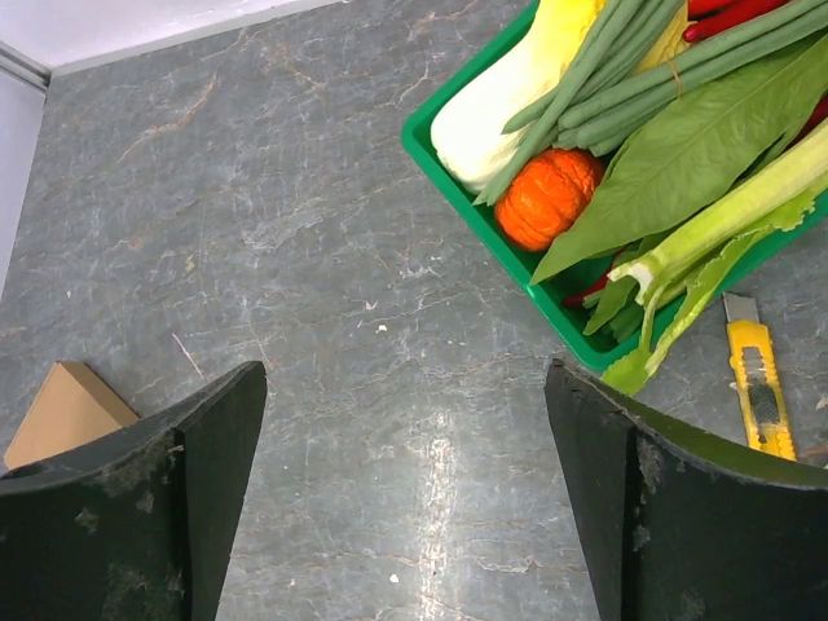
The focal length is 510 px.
How far are the pincers' tips from the yellow utility knife?
(A) 36 mm (B) 280 mm (C) 71 mm (D) 141 mm
B
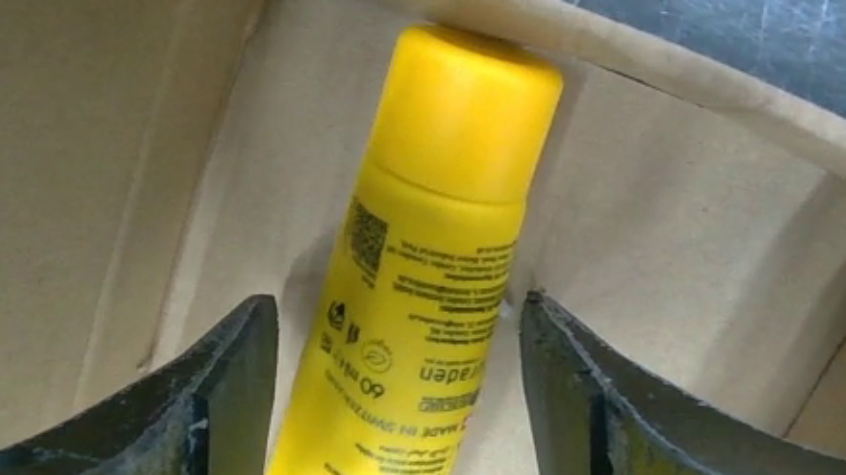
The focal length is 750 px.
How far are the pincers' tips from the yellow tube?
(A) 21 mm (B) 10 mm
A
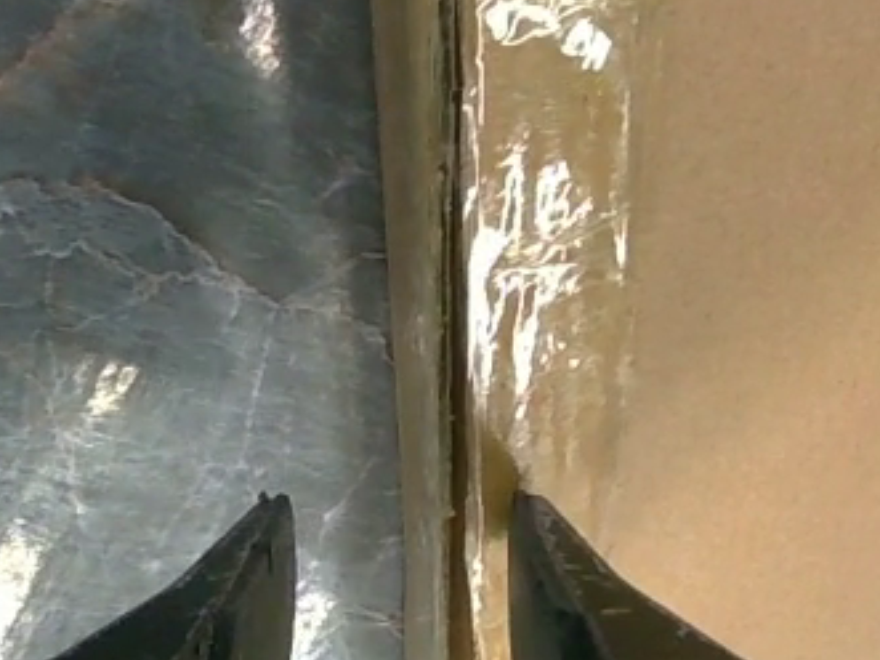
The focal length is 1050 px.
How far are the pincers' tips from the box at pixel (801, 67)?
(A) 83 mm (B) 54 mm (C) 35 mm
A
